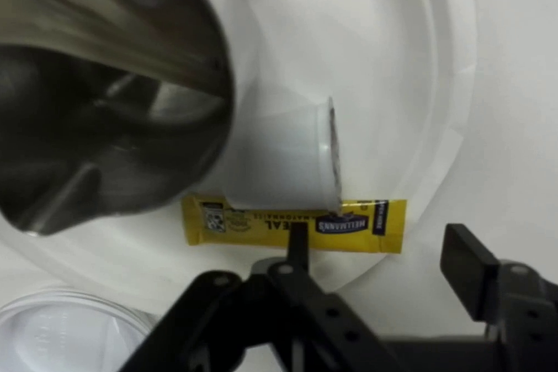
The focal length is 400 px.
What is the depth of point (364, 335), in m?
0.09
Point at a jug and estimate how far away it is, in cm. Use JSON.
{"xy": [89, 132], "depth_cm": 12.9}
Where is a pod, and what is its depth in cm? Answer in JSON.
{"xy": [285, 157], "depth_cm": 15.3}
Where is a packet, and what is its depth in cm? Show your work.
Pixel: (271, 232)
Opposite edges: (183, 222), (404, 227)
Size in the image = sqrt((404 - 183)^2 + (227 - 222)^2) = 221 px
Real size: about 10.7 cm
Depth = focal length * real size / size in the image = 400 * 10.7 / 221 = 19.4 cm
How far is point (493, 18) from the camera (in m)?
0.17
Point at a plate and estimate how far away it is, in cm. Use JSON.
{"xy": [387, 72], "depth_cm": 17.7}
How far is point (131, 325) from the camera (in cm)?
21.6
